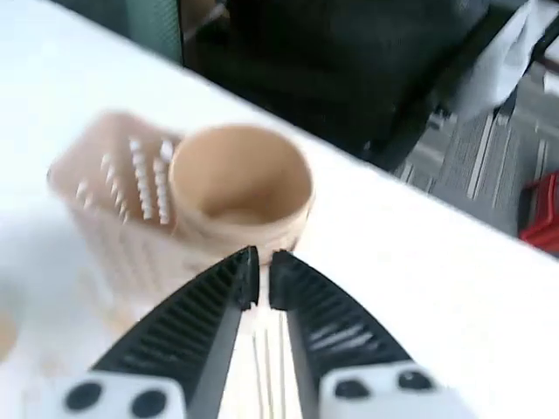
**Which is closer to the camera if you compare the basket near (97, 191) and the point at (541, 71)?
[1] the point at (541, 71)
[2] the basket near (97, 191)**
2

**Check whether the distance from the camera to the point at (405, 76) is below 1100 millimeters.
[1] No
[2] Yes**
2

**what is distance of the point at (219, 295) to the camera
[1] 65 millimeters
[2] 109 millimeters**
2

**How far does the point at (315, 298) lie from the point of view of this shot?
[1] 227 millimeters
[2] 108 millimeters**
2

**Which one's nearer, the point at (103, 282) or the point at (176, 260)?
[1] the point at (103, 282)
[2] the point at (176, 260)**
2

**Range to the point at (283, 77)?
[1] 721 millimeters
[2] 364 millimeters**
1

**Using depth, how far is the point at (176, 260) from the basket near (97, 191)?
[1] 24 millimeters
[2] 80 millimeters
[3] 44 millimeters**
2

